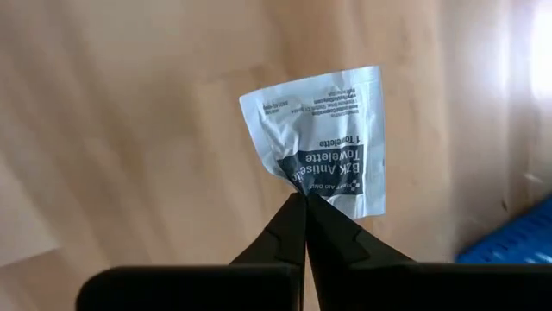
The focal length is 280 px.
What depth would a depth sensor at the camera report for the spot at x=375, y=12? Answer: It's roughly 5.5 in from the lens.
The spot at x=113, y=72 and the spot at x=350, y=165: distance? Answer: About 4.3 in apart.
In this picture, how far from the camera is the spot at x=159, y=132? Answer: Somewhere near 5.3 in.
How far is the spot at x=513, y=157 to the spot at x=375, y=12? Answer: 5.6 in or so.
